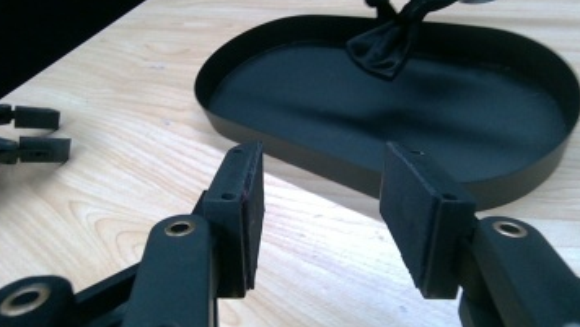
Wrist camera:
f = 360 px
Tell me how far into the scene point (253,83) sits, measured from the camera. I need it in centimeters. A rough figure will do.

Depth: 35 cm.

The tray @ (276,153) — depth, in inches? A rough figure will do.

10 in.

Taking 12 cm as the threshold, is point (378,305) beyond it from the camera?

yes

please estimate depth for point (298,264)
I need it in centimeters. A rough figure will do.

21 cm or so.

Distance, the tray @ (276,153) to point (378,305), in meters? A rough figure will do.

Approximately 0.13 m.

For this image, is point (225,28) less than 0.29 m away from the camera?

no

